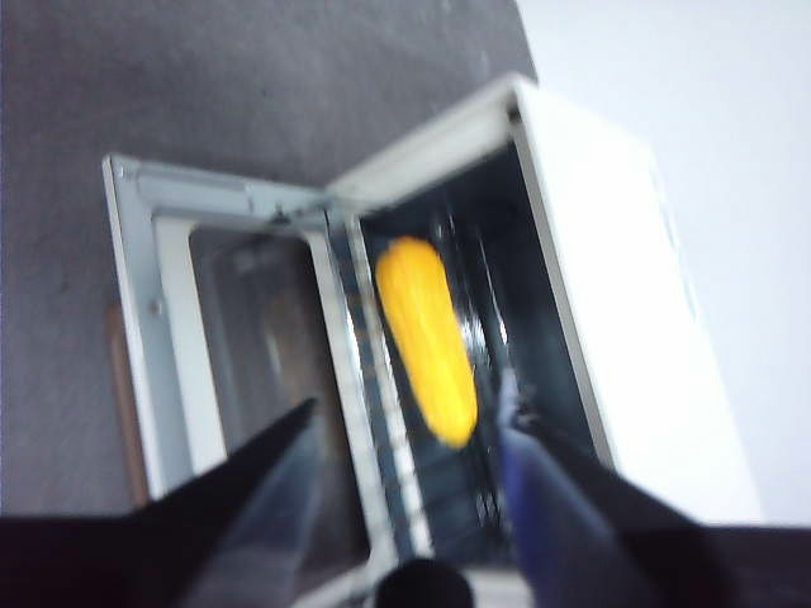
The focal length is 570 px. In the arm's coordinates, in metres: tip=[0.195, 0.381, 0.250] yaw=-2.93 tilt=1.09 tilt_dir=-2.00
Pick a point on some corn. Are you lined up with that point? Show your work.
Corn: pixel (428, 341)
Going straight down, the gripper lands at: (38, 486)
Offset right in the image: about 0.158 m
Offset up in the image: about 0.093 m
Image right, in the arm's axes = (cos(yaw), sin(yaw)) = (cos(-2.93), sin(-2.93)) = (-0.978, -0.210)
Image up, in the arm's axes = (-sin(yaw), cos(yaw)) = (0.210, -0.978)
Move = offset right * image right + offset up * image up = 0.158 * (-0.978, -0.210) + 0.093 * (0.210, -0.978) = (-0.135, -0.124) m
Target = tip + move = (0.195, 0.381) + (-0.135, -0.124) = (0.060, 0.257) m
Distance to move = sqrt((-0.135)^2 + (-0.124)^2) = 0.183 m
Lined up (within 0.02 m)? 0.183 >= 0.02, so no
